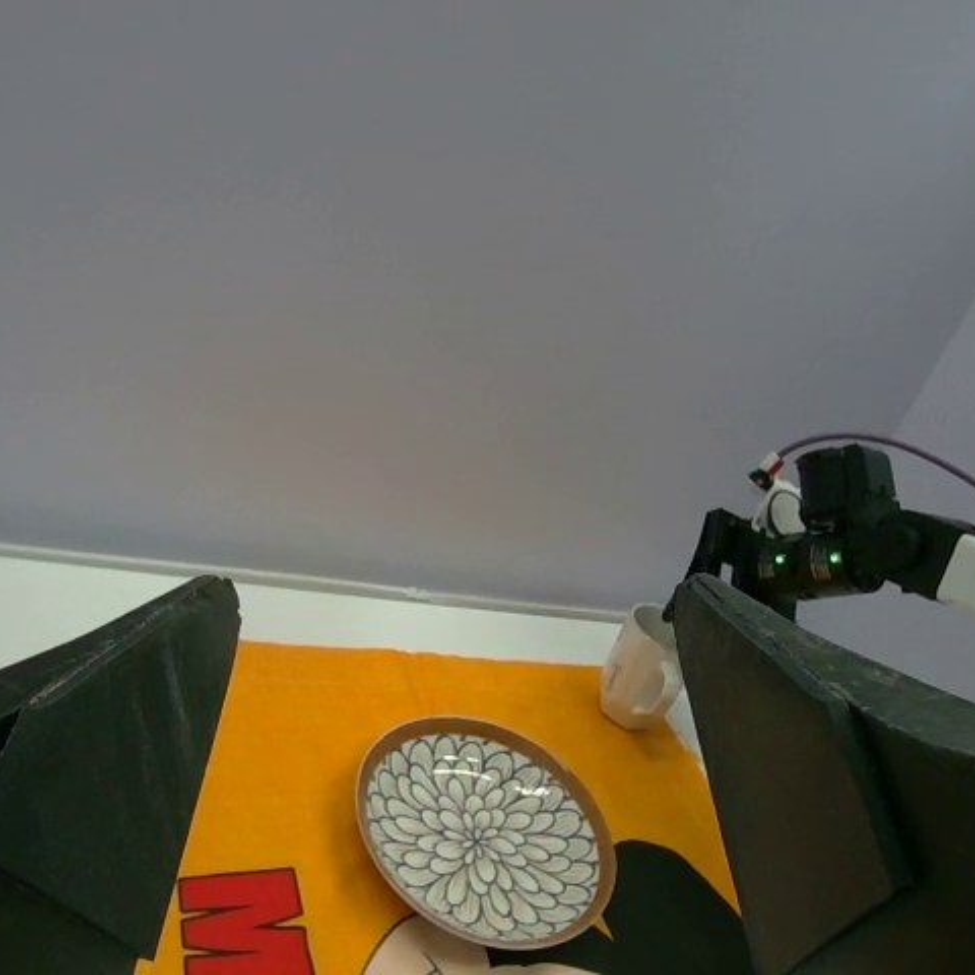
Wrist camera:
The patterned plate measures 20.2 cm across.
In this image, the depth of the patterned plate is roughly 61.3 cm.
